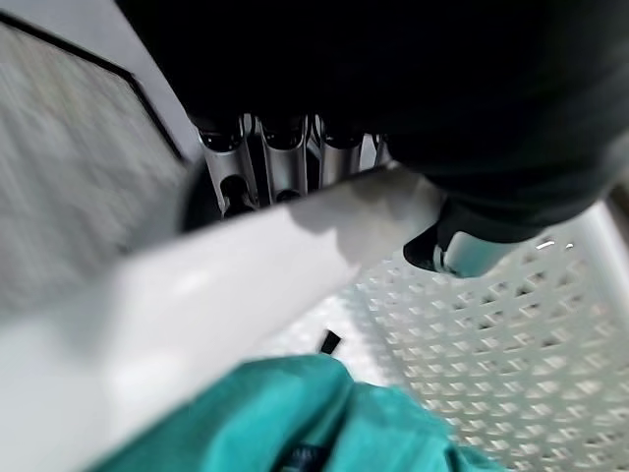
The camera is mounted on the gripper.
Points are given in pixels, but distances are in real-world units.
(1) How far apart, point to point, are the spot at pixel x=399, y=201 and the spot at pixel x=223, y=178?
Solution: roughly 6.3 centimeters
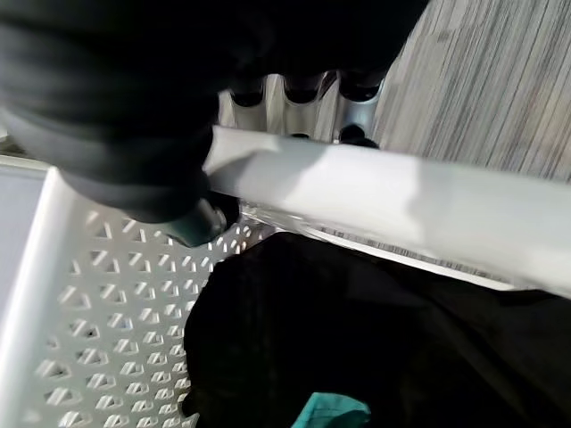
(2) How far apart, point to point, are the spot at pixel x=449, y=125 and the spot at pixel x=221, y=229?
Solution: roughly 76.9 centimeters
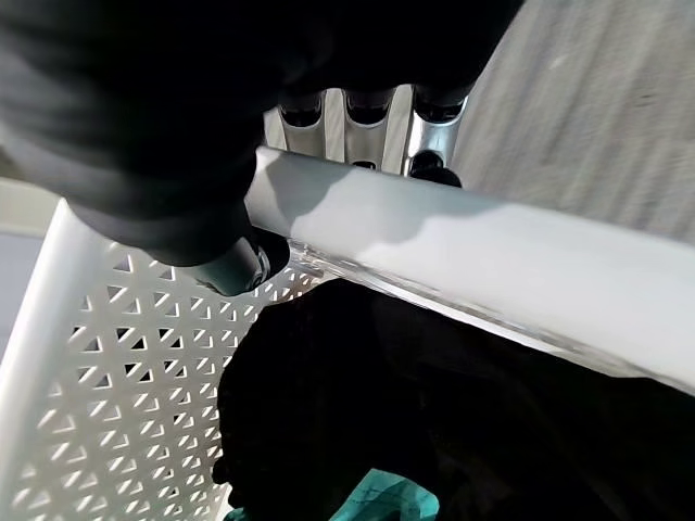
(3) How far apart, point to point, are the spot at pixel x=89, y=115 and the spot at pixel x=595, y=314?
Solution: roughly 10.1 centimeters
